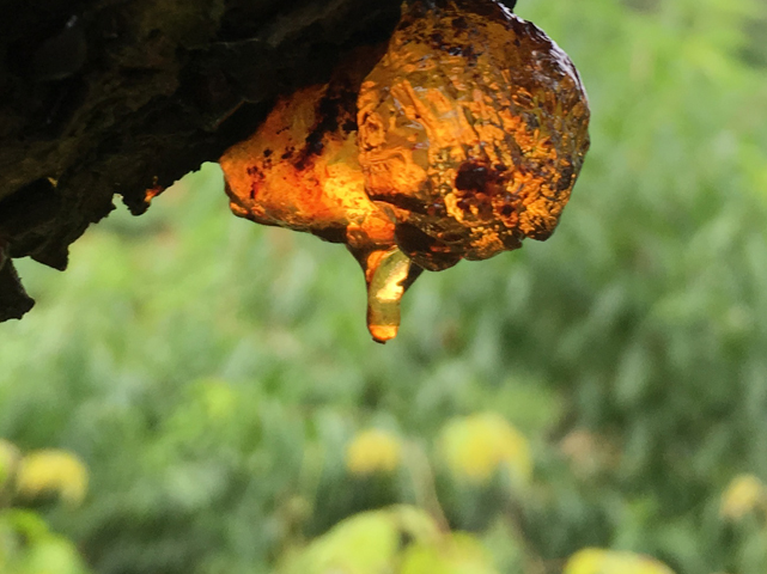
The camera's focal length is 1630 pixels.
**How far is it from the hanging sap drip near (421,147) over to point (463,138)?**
0.5 cm.

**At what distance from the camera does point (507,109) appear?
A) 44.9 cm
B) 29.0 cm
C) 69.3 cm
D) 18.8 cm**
D

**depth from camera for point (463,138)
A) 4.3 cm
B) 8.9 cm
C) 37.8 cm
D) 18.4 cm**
D

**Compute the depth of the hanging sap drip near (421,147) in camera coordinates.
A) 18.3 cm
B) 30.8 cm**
A

